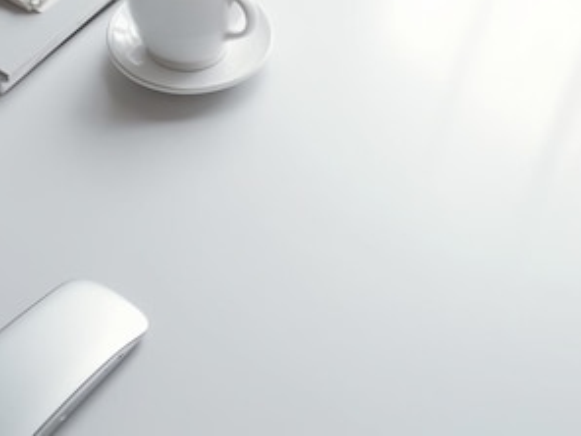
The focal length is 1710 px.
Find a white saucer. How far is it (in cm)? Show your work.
Position in the image: (181, 81)
Edges: (108, 52), (262, 63)
Size in pixels = √((262 − 108)² + (63 − 52)²) = 154 px
Real size ≈ 12.2 cm
Depth = focal length × real size ÷ size in pixels = 1710 × 12.2 ÷ 154 = 135.5 cm
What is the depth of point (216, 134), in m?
1.32
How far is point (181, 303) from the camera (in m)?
1.21
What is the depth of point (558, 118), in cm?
132.1
